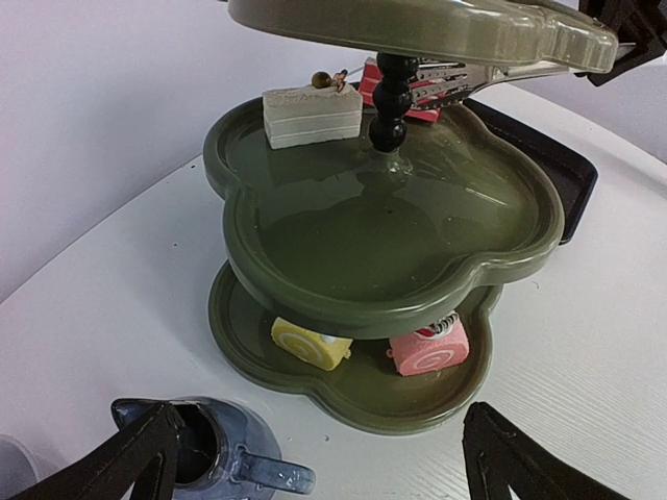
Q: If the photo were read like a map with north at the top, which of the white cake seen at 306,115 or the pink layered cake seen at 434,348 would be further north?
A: the white cake
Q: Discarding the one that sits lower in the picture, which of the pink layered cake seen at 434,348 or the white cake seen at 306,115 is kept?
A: the white cake
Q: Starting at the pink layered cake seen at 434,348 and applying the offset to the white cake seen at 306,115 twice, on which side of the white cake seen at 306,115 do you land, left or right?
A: left
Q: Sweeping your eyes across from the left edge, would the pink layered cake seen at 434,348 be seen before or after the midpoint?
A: after
